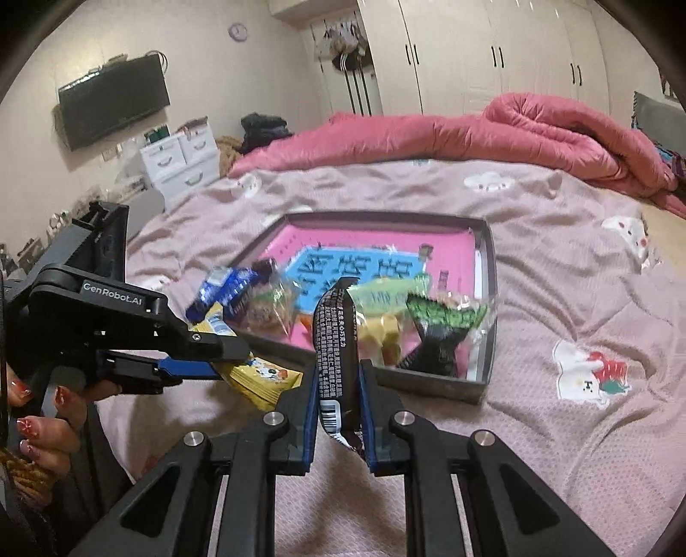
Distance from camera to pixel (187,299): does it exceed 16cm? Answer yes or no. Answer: yes
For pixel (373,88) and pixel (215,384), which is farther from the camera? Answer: That would be pixel (373,88).
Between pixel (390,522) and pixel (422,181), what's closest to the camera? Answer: It looks like pixel (390,522) is nearer.
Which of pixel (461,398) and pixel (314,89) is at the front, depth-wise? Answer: Pixel (461,398) is closer.
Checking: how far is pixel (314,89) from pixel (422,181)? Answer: It's about 336.9cm.
